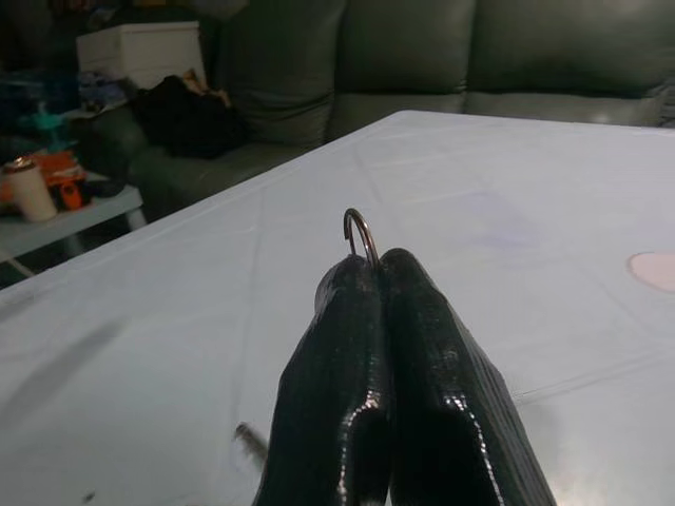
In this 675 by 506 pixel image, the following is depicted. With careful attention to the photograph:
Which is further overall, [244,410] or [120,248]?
[120,248]

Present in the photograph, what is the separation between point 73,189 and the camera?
1059 millimetres

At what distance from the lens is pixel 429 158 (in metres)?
0.510

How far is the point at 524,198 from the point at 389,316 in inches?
14.30

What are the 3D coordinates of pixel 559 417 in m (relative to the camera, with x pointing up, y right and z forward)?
(-0.074, 0.097, 0.188)

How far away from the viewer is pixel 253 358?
9.01 inches

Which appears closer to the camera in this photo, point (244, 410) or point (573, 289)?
point (244, 410)

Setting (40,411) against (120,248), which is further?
(120,248)

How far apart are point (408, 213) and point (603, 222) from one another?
0.512 feet

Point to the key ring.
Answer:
(359,226)

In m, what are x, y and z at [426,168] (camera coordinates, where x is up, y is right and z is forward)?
(0.092, 0.098, 0.480)

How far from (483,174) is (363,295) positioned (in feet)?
1.364

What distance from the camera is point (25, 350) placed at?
0.806ft

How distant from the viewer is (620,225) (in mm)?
338

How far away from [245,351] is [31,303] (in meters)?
0.167

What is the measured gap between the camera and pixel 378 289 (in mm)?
81

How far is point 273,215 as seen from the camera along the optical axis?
0.392m

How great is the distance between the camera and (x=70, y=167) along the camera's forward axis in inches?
43.43
